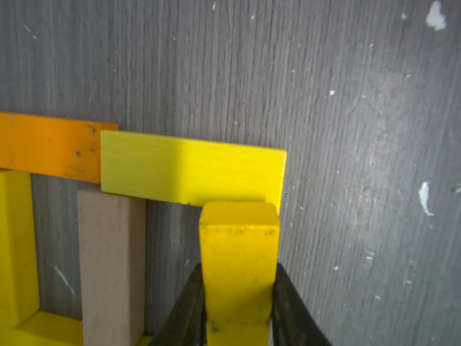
Q: in the gripper frame, how should the end effector translate to align with the orange plank at pixel x=25, y=144? [cm] Leave out the unit. Use signs: + is right and up.
=> [-11, +5]
Depth of the yellow plank at pixel x=193, y=171 from the viewer? [cm] Leave out the unit.
=> 9
For a straight-on approach to the yellow block, what lateral and vertical repositioning does the gripper need first? [cm] Leave out the unit. Use signs: + is right and up.
=> [+0, +2]
In the wrist camera image, does the gripper need to move up or down to point straight at the yellow plank at pixel x=193, y=171?
=> up
Is the tan plank at pixel x=111, y=263 less than 15 cm from the gripper's fingertips? True or false?
=> true
To get my fingers lined up with the yellow plank at pixel x=193, y=171, which way and how far do I move sideways? [cm] Leave out the unit. Count right as positive.
=> -2
How far does the hand have to reach forward to get level with the orange plank at pixel x=25, y=144? [cm] Leave out the unit.
=> 3
